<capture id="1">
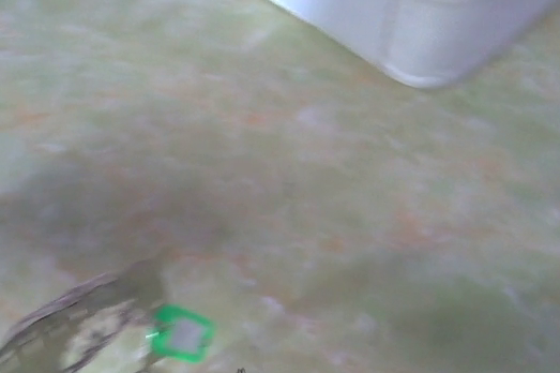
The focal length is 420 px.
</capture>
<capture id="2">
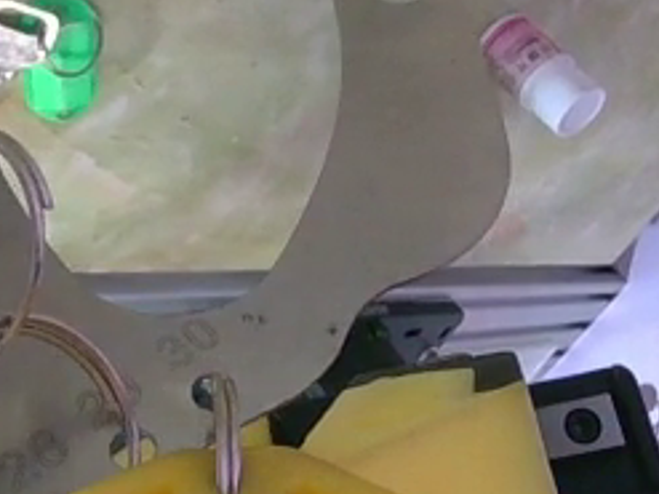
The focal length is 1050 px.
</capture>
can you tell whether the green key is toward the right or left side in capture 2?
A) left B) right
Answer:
A)
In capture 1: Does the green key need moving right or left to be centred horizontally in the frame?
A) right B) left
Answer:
A)
